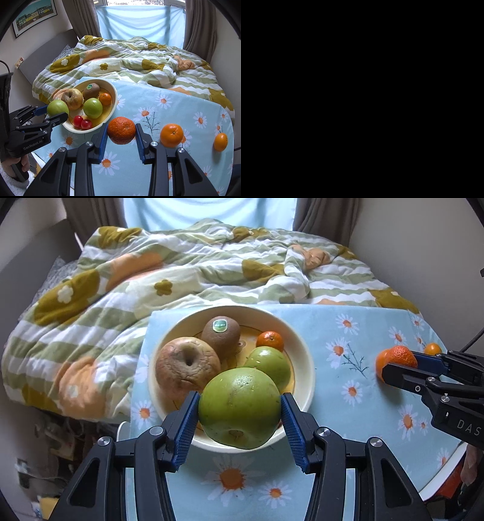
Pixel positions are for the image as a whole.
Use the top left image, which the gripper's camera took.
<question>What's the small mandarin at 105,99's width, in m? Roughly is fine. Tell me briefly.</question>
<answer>Looks like 0.04 metres.</answer>
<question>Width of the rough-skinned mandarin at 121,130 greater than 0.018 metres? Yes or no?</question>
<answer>Yes</answer>
